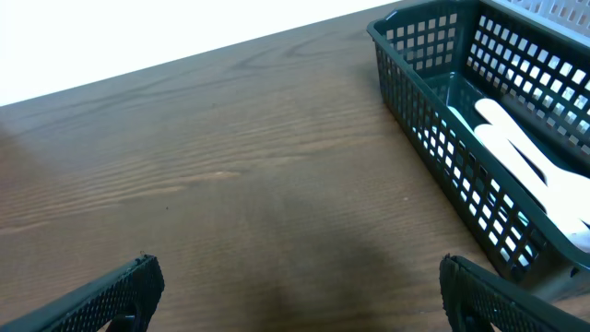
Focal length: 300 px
Looking down the gripper's axis, the fingertips are behind the white spoon at (568, 184) by 133 mm.
In the wrist camera image, pointing straight at the dark basket at (466, 50) requires the gripper to move up.
Along the gripper's pointing direction, the dark basket at (466, 50) lies ahead of the fingertips by 296 mm.
